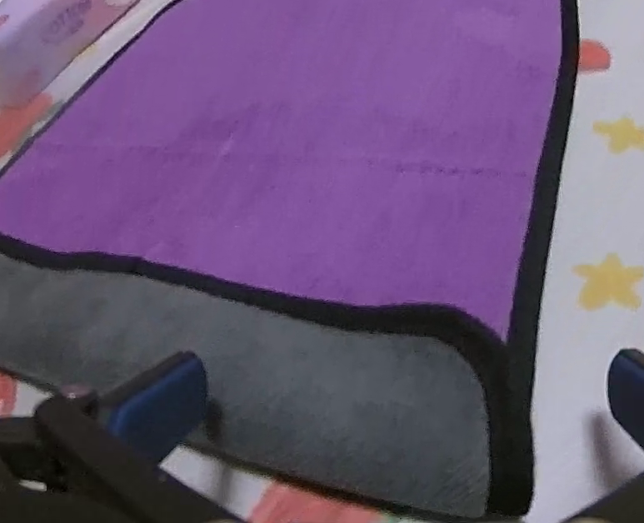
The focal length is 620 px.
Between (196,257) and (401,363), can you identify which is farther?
(196,257)

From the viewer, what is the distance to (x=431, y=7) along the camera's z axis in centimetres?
33.3

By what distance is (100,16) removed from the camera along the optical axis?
432 mm

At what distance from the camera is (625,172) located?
0.220 m

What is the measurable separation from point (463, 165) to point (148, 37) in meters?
0.267

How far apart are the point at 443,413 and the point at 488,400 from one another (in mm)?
12

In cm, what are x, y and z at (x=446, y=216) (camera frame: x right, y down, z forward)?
(4.6, -1.6, 22.4)

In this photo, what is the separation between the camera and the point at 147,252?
0.822ft

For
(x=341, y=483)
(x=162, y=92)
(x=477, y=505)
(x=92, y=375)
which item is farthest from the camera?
(x=162, y=92)

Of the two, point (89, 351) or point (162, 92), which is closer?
point (89, 351)

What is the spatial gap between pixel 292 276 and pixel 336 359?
53 millimetres

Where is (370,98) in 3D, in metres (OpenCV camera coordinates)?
(0.022, -0.077, 0.284)

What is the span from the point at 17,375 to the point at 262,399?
11.9 cm

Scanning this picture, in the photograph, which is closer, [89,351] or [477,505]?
[477,505]

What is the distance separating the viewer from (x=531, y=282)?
0.640 feet

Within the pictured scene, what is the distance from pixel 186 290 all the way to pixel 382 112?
123 millimetres

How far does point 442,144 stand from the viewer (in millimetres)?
250

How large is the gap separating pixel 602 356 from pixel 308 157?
0.490 ft

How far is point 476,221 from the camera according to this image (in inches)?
8.60

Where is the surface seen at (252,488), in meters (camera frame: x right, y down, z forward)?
(-0.022, 0.068, 0.176)

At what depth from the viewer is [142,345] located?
0.647 ft

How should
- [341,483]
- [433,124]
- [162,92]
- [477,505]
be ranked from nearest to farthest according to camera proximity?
[477,505] < [341,483] < [433,124] < [162,92]

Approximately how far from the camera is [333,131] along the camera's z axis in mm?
273
